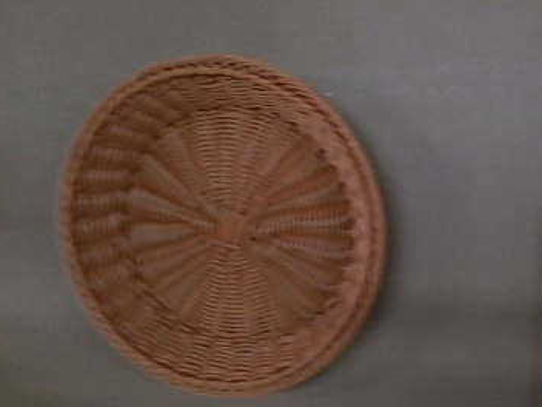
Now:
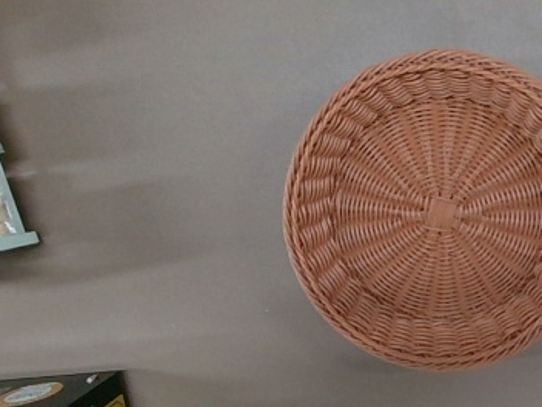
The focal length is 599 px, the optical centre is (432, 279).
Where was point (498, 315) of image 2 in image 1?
[281, 345]
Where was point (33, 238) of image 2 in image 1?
out of view
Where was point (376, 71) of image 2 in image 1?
[165, 67]
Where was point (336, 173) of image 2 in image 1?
[133, 168]
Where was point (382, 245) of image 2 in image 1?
[172, 251]
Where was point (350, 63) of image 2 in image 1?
[165, 57]
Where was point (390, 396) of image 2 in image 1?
out of view
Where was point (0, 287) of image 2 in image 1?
out of view
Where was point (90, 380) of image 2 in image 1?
out of view
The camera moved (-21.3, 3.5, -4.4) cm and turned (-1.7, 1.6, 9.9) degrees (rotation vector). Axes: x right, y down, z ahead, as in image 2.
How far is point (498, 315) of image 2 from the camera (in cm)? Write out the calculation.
Match in image 1: (281, 345)
Lens distortion: small
Without the rotation = (281, 345) rotated by (1.7, -1.6, -9.9) degrees = (276, 354)
Disparity in x = 276 − 498 = -222 px
Pixels from centre = 276 − 432 = -156 px
Depth = (focal length × move right − pixels from centre × move ahead) / disparity = (599 × (-21.3) − (-156) × (-4.4)) / (-222) = (-12758.7 − 686.4) / (-222) = -13445.1 / (-222) = 60.6 cm
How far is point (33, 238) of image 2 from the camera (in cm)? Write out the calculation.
Match in image 1: out of view, so can't triangulate
Estimated depth ≈ 60.1 cm
